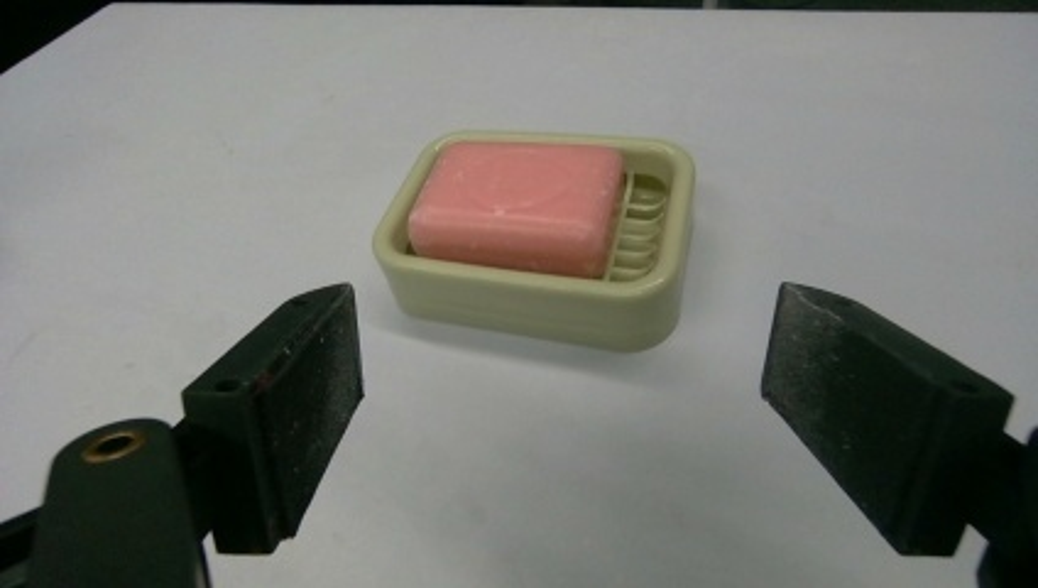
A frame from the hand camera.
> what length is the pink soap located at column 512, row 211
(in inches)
2.9
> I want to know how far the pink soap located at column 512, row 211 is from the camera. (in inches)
7.6
